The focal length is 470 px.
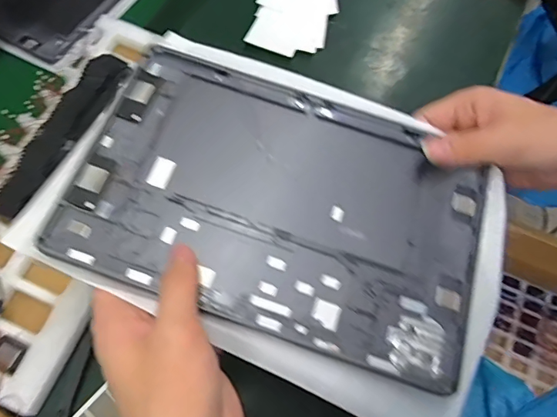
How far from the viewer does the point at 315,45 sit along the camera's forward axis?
0.541 m

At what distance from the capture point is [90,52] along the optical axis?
1.570 ft

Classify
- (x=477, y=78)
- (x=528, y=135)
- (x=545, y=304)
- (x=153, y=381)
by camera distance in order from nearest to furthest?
(x=153, y=381) → (x=528, y=135) → (x=477, y=78) → (x=545, y=304)

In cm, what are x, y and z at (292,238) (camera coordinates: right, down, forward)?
(0.9, 1.9, 29.5)

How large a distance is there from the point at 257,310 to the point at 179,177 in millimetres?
99

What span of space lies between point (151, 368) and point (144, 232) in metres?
0.091

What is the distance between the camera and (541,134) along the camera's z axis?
0.310 metres

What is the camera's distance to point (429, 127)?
0.337 meters

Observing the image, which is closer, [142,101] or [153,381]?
[153,381]

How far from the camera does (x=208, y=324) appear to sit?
10.61 inches

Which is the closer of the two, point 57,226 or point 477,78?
point 57,226

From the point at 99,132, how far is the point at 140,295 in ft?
0.380

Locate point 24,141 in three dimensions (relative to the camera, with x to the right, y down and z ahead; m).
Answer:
(-0.235, -0.062, 0.423)

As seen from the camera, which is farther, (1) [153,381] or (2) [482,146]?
(2) [482,146]

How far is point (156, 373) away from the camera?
220mm

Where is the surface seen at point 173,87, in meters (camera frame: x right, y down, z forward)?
(-0.074, -0.086, 0.328)

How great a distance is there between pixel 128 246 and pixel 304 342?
119 mm

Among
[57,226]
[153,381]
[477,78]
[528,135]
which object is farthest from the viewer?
[477,78]

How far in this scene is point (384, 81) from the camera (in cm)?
54.6

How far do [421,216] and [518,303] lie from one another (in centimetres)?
85.8

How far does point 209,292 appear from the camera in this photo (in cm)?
27.5

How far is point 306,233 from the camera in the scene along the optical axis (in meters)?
0.297

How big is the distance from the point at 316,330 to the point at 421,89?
1.203ft
